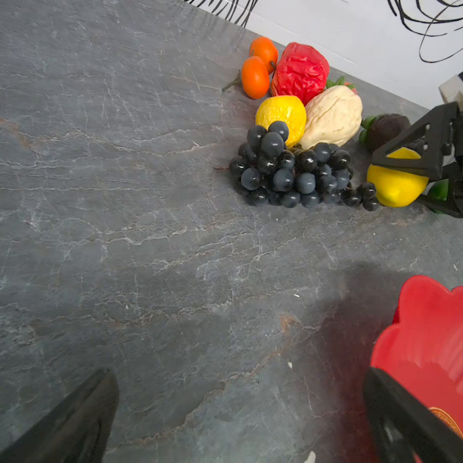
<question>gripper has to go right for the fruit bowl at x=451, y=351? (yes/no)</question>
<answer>Yes</answer>
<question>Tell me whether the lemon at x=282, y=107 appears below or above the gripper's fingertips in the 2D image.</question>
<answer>Above</answer>
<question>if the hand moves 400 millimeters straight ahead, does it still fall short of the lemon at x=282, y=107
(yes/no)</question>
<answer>No</answer>
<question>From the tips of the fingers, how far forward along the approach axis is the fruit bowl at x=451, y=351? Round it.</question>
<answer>12 centimeters</answer>
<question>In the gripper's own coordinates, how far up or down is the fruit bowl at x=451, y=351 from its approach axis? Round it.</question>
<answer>14 centimeters down</answer>
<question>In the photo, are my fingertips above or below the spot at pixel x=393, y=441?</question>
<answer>Above</answer>
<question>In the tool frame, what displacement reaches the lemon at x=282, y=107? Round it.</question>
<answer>4 centimeters right / 6 centimeters up / 24 centimeters forward</answer>
